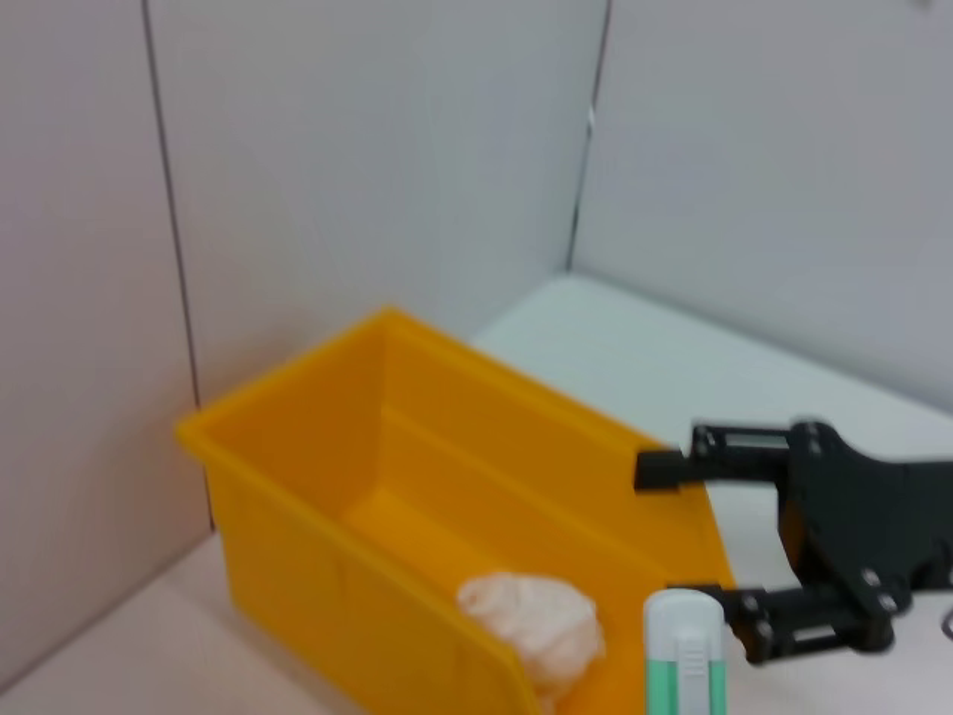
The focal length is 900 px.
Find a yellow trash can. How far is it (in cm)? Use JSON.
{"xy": [389, 469], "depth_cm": 51.8}
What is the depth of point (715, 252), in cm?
70.4
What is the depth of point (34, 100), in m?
0.32
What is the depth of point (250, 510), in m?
0.39
